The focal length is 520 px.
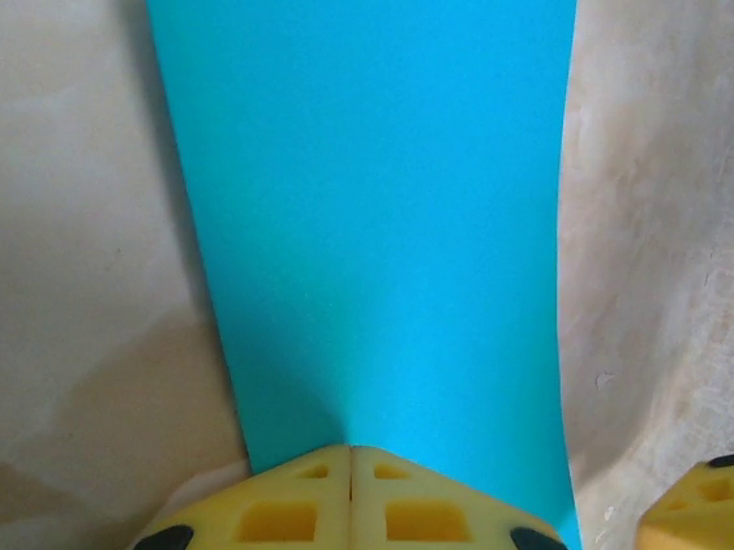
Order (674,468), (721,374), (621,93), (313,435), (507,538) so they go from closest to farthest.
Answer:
(507,538) → (313,435) → (621,93) → (674,468) → (721,374)

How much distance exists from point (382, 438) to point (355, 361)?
0.064ft

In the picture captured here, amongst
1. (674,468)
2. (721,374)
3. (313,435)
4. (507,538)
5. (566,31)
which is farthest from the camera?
(721,374)

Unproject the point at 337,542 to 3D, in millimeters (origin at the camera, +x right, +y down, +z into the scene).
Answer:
(-4, 32, 61)

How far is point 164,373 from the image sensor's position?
6.7 centimetres

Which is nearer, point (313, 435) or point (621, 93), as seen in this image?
point (313, 435)

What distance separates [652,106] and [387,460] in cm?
14.7

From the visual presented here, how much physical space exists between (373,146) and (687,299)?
0.209m

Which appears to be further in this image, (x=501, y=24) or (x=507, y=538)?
(x=501, y=24)

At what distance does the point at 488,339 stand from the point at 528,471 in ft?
0.169

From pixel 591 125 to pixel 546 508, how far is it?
0.372ft

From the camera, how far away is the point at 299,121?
0.076m

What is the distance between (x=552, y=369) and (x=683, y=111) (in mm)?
113

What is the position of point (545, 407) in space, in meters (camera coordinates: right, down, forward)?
(0.051, 0.038, 0.148)

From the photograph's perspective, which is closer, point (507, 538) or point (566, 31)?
point (507, 538)

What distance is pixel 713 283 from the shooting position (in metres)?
0.264

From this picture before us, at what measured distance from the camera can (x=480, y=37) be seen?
0.100m

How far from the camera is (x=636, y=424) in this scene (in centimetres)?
21.7

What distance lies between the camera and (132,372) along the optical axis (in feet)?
0.210

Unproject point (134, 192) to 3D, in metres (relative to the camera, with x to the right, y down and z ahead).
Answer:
(-0.028, -0.010, 0.061)

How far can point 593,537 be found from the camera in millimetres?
205

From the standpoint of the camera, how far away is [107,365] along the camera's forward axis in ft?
0.203

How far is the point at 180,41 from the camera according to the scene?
0.061m
